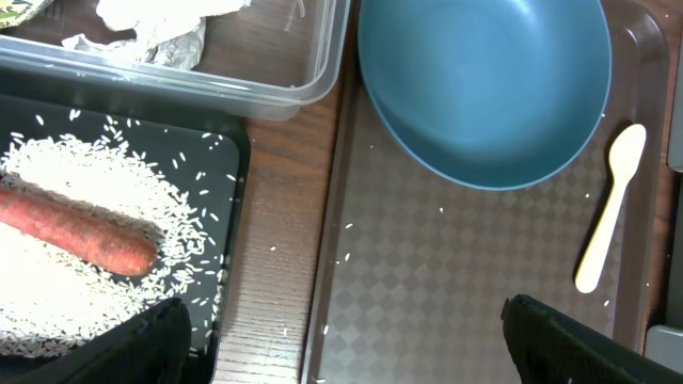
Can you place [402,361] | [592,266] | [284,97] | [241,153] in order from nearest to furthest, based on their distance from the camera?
[284,97]
[241,153]
[402,361]
[592,266]

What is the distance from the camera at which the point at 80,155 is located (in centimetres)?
23.2

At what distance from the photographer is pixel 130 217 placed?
0.238 metres

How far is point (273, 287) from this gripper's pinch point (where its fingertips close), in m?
0.177

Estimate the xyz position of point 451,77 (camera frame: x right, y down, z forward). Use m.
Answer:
(0.090, -0.096, 0.288)

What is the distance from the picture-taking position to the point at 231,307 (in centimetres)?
25.4

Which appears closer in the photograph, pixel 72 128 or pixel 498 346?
pixel 72 128

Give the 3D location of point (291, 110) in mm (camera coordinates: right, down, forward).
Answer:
(-38, -60, 250)

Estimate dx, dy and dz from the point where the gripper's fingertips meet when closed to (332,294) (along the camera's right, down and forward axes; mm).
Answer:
(-8, 45, 172)

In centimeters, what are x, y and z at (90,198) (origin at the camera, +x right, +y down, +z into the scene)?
(-17.2, 0.4, 23.3)

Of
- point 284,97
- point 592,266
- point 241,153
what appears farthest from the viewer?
point 592,266

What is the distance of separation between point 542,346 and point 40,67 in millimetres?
250

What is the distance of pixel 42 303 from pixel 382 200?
9.64 inches

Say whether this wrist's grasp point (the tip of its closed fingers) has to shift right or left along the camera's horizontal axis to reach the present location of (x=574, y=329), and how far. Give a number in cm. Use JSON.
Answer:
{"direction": "right", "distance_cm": 4.9}

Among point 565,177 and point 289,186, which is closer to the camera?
point 289,186

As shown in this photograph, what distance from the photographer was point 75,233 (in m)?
0.210

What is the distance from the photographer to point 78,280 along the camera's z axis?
0.757 feet

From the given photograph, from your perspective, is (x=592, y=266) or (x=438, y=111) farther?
(x=592, y=266)

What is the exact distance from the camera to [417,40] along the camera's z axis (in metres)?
0.280

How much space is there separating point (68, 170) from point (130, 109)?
57 mm

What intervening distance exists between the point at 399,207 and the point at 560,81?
17.2cm

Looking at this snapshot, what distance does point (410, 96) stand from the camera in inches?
10.98

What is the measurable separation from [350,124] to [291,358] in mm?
186

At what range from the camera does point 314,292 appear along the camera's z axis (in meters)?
0.265

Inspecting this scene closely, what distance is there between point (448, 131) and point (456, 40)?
0.078 meters

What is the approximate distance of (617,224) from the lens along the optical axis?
1.054ft

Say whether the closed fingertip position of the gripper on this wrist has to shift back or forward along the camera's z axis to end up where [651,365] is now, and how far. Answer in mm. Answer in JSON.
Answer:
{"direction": "back", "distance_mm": 36}
